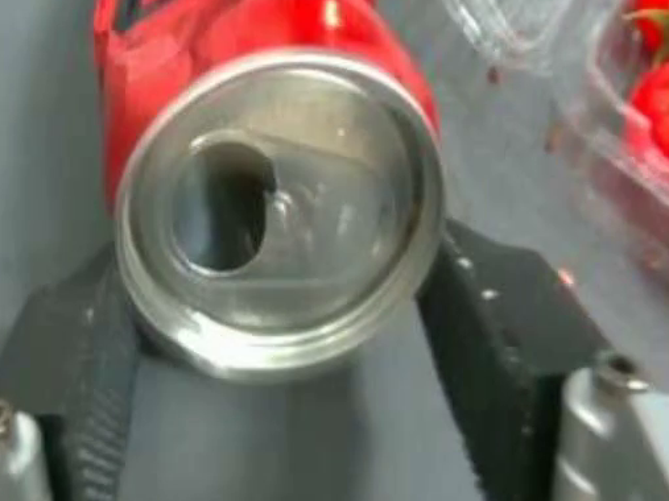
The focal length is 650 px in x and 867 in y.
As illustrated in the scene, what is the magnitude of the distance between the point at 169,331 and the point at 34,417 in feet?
0.110

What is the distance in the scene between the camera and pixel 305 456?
0.403 feet

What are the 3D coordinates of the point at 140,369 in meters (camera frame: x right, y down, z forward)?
(-0.036, 0.017, 0.118)

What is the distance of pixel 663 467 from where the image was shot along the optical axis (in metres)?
0.080

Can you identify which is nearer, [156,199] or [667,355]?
[156,199]

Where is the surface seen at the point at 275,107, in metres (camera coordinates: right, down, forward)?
(-0.010, -0.017, 0.104)

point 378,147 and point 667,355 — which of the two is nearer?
point 378,147

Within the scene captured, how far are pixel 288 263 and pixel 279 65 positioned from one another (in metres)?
0.029

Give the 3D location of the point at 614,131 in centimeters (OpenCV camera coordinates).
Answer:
(6.5, -2.2, 16.6)

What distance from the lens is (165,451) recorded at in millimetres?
112

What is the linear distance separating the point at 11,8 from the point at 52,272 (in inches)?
2.41

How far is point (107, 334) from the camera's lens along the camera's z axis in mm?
105

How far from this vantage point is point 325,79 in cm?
10.3

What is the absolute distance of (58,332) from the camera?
9.9 centimetres

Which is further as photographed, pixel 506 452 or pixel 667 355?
pixel 667 355

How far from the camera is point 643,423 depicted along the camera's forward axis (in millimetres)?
85

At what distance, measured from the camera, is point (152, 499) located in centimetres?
10.8

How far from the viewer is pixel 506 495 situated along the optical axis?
107 mm

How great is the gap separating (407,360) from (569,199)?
2.75 inches

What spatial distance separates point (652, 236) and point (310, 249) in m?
0.106
